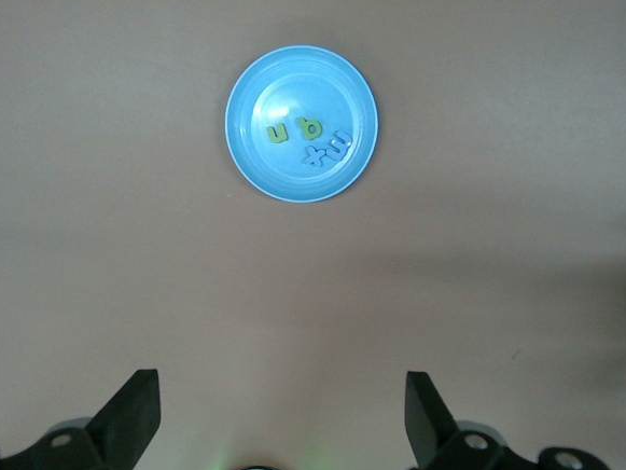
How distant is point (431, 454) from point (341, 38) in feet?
1.743

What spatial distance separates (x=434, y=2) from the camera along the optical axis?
1.745 feet

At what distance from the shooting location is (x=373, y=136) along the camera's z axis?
0.550 meters

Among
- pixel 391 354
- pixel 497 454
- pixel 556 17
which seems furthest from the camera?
pixel 391 354

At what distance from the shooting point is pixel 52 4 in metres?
0.538

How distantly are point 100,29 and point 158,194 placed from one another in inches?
8.91

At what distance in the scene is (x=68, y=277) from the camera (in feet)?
2.049

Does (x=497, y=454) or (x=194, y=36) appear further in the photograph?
(x=194, y=36)

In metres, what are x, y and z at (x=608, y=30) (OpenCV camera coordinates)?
(0.379, -0.262, 0.537)

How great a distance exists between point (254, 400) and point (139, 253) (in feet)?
0.965

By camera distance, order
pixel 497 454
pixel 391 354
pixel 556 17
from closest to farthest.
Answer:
1. pixel 497 454
2. pixel 556 17
3. pixel 391 354

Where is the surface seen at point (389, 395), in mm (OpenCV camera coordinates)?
(122, 255, 663)

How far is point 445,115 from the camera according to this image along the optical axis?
564 millimetres

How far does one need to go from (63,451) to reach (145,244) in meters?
0.545

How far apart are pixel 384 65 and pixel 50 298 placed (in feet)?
1.961

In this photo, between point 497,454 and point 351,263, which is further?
point 351,263

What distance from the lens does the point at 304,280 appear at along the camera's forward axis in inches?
24.41

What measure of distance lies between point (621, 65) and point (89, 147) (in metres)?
0.723

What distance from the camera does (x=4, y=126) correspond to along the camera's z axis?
0.574 metres

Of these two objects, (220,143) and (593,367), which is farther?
(593,367)

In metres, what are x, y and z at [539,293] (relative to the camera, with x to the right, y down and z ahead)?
(0.337, 0.088, 0.621)

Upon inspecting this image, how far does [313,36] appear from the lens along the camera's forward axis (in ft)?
1.780

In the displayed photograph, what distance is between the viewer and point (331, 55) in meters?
0.525
